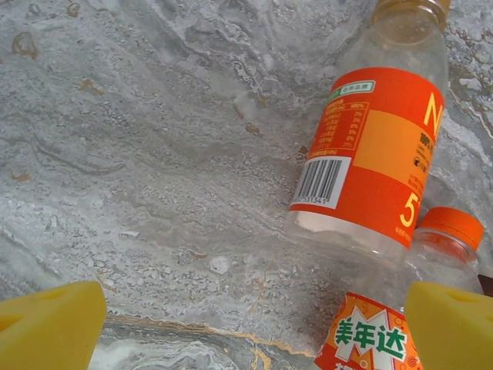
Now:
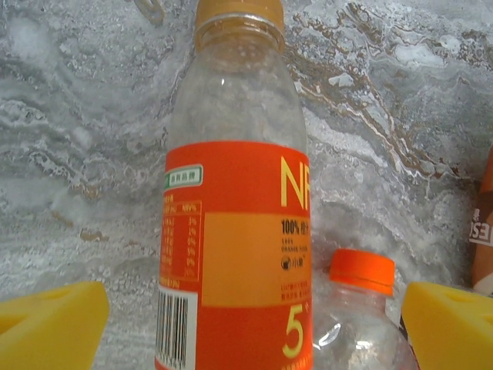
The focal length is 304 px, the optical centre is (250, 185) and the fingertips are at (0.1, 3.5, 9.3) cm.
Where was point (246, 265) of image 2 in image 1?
[391, 149]
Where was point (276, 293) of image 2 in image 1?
[406, 176]
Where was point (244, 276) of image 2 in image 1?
[388, 155]
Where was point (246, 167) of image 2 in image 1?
[407, 89]
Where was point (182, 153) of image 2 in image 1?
[358, 73]
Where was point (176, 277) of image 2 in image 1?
[335, 147]
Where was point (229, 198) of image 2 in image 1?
[390, 104]
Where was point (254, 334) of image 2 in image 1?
[385, 194]
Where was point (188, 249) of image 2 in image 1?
[350, 130]
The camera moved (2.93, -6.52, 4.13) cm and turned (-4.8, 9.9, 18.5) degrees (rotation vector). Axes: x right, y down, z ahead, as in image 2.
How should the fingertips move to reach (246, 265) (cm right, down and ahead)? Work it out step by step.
Match in image 1: (391, 149)
Lens distortion: small
Without the rotation = (391, 149) rotated by (4.8, -9.9, -18.5) degrees = (313, 93)
Parallax in y = 93 − 265 = -172 px
Pixels from centre = 93 − 185 = -92 px
Depth = (focal length × move down − pixels from centre × move ahead) ÷ parallax = (304 × (-6.52) − (-92) × 4.13) ÷ (-172) = (-1982.08 − (-379.96)) ÷ (-172) = -1602.12 ÷ (-172) = 9.3 cm
Right of the camera = (x − centre x) × depth ÷ focal length = (246 − 250) × 9.3 ÷ 304 = -0.1 cm
Down from the camera = (y − centre y) × depth ÷ focal length = (265 − 185) × 9.3 ÷ 304 = 2.4 cm
From the fingertips = (right, down, depth) − fingertips = (-0.1, 2.4, 9.3) − (0.1, 3.5, 9.3) = (-0.2, -1.1, 0.0) cm
Would closing now pinch that exact spot? yes
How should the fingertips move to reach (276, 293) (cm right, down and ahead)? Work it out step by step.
Match in image 1: (406, 176)
Lens distortion: small
Without the rotation = (406, 176) rotated by (4.8, -9.9, -18.5) degrees = (333, 114)
Parallax in y = 114 − 293 = -179 px
Pixels from centre = 114 − 185 = -71 px
Depth = (focal length × move down − pixels from centre × move ahead) ÷ parallax = (304 × (-6.52) − (-71) × 4.13) ÷ (-179) = (-1982.08 − (-293.23)) ÷ (-179) = -1688.85 ÷ (-179) = 9.4 cm
Right of the camera = (x − centre x) × depth ÷ focal length = (276 − 250) × 9.4 ÷ 304 = 0.8 cm
Down from the camera = (y − centre y) × depth ÷ focal length = (293 − 185) × 9.4 ÷ 304 = 3.3 cm
From the fingertips = (right, down, depth) − fingertips = (0.8, 3.3, 9.4) − (0.1, 3.5, 9.3) = (0.7, -0.2, 0.1) cm
Would closing now pinch that exact spot? yes
